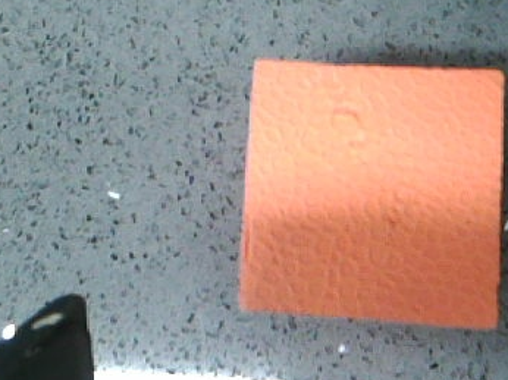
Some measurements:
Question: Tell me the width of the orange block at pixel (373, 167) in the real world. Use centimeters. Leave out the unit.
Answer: 6.0

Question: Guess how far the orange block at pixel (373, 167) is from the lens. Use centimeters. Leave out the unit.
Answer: 17.1

